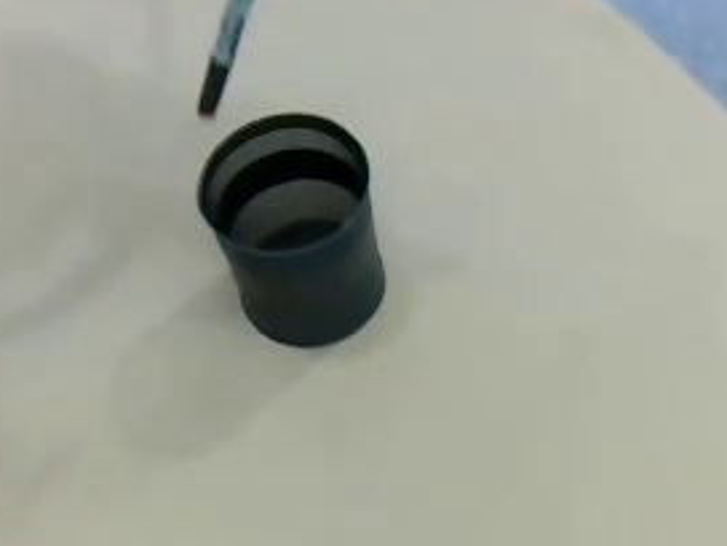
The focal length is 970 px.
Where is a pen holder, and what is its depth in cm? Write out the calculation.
Position in the image: (287, 207)
Edges: (256, 121), (347, 332)
Apparent size = √((347 - 256)² + (332 - 121)²) = 230 px
Actual size ≈ 12.0 cm
Distance from the camera = focal length · actual size / apparent size = 970 · 12.0 / 230 = 50.6 cm
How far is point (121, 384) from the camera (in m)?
0.532
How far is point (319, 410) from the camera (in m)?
0.508
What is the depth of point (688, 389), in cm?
48.1
